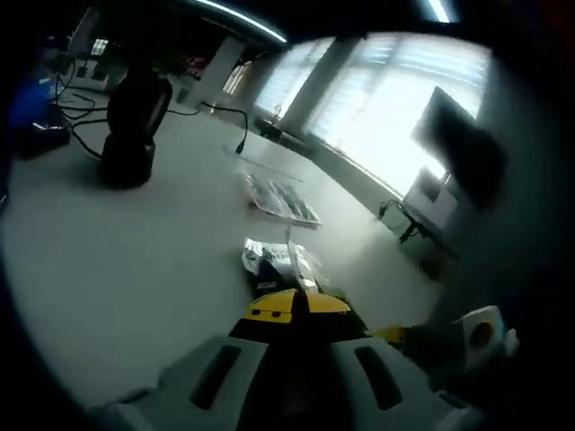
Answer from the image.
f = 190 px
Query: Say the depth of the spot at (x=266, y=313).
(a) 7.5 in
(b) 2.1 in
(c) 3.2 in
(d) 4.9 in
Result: (c)
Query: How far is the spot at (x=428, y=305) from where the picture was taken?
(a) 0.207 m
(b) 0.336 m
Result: (b)
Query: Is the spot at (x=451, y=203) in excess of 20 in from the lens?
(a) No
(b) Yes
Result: (b)
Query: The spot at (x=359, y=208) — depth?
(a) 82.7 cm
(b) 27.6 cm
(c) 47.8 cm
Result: (a)
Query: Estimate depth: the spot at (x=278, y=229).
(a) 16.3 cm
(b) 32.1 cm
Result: (b)
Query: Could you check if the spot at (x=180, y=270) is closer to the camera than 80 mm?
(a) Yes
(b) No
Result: (b)
